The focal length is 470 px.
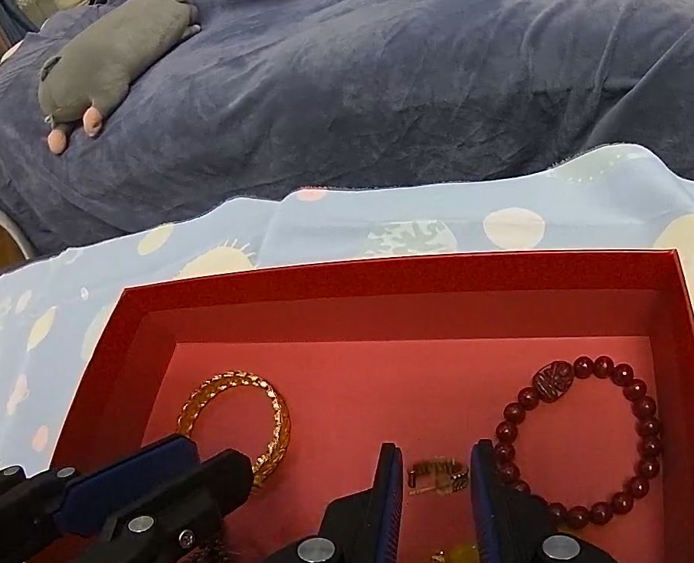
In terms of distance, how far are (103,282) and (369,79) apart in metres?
0.445

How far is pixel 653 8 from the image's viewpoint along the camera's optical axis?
1.490 ft

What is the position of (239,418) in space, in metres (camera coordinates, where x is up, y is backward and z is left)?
(-0.060, -0.204, 0.050)

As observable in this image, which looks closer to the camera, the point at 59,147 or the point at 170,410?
the point at 170,410

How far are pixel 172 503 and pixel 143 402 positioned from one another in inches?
4.99

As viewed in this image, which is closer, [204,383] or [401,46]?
[204,383]

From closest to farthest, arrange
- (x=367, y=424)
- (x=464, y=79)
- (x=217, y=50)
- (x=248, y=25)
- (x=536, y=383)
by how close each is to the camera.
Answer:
(x=536, y=383), (x=367, y=424), (x=464, y=79), (x=217, y=50), (x=248, y=25)

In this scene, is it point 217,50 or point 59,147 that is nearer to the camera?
point 217,50

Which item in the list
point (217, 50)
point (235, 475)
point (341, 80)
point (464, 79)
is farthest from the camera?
point (217, 50)

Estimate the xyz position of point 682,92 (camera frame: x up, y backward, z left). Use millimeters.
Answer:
(268, -473, -418)

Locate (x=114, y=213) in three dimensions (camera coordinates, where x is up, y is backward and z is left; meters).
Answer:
(0.152, -0.908, 0.491)

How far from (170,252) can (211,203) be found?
1.812ft

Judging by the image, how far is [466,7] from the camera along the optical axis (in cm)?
56.6

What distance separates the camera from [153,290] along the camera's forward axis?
214 millimetres

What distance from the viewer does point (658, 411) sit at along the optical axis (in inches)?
5.29

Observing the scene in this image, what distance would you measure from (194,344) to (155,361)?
0.078 ft

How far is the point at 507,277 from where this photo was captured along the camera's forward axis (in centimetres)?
15.6

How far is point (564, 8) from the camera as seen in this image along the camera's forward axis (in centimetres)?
50.1

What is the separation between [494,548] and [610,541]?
79mm

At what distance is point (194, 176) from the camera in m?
0.797

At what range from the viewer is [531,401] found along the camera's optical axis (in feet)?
0.511

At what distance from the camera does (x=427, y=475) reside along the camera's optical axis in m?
0.156

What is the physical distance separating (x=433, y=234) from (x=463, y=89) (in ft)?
1.423
